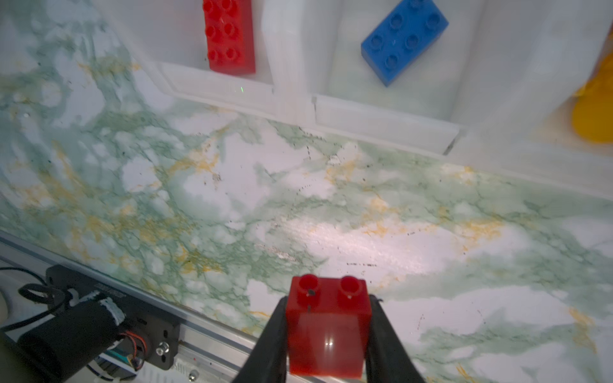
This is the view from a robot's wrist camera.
Which lies at the greater depth: the containers at <382, 120> or the spot at <270, 159>?
The spot at <270, 159>, by depth.
Can you tell how far the small red brick at <326, 338> is from the camera? Measure in millimeters.
It's 77 millimetres away.
Is the spot at <455, 160> at less than 70 millimetres from the camera?
Nope
Please compare the spot at <508, 69> and the spot at <426, 187> and say which is nearer to the camera.
The spot at <508, 69> is closest.
Estimate how far from the lens the spot at <513, 362> is. Measure in millimeters.
188 millimetres, roughly.
Checking: how far is the spot at <83, 305> from my camera right now? Measure in millimeters.
Around 250 millimetres.
What's the camera's distance to the spot at <493, 285>? Measure in millimeters.
Looks like 181 millimetres.
